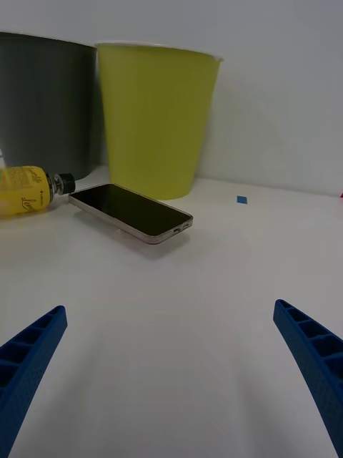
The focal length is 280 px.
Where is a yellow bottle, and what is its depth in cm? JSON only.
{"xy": [30, 188], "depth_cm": 37.8}
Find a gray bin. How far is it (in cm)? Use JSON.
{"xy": [46, 99], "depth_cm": 44.5}
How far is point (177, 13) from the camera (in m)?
0.498
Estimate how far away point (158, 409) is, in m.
0.180
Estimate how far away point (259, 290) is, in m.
0.299
